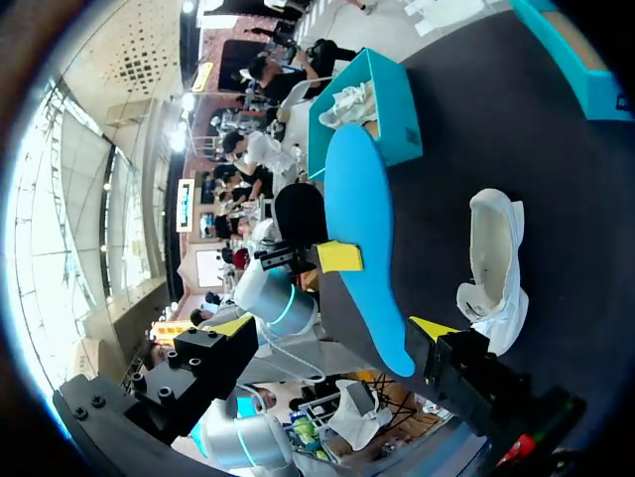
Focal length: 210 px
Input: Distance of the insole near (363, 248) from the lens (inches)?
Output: Roughly 6.7 in.
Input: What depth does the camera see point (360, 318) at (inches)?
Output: Roughly 27.4 in.
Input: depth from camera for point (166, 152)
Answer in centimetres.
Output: Roughly 464.6 cm.
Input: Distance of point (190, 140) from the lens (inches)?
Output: Roughly 192.7 in.
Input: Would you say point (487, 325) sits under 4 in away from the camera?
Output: No.
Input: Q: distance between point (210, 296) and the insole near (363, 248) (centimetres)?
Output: Roughly 325.5 cm.
